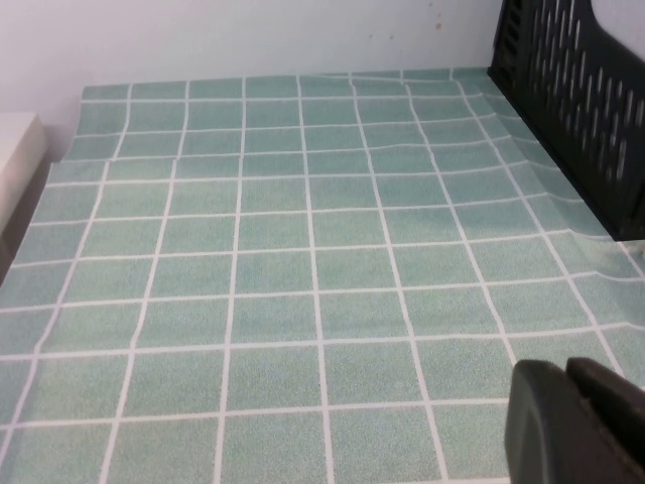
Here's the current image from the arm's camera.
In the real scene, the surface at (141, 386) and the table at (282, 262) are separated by 11 cm, point to point.
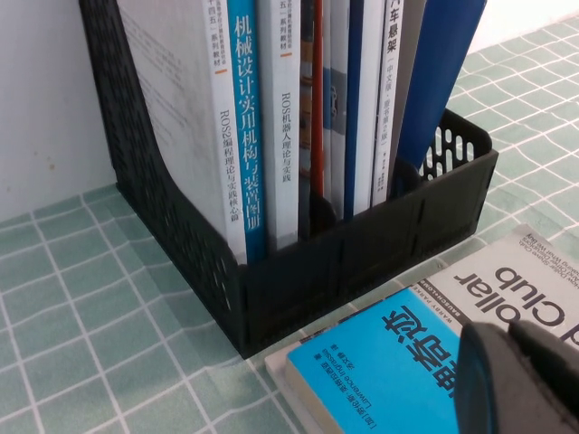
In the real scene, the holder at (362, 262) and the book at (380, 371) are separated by 9 cm, point to point.
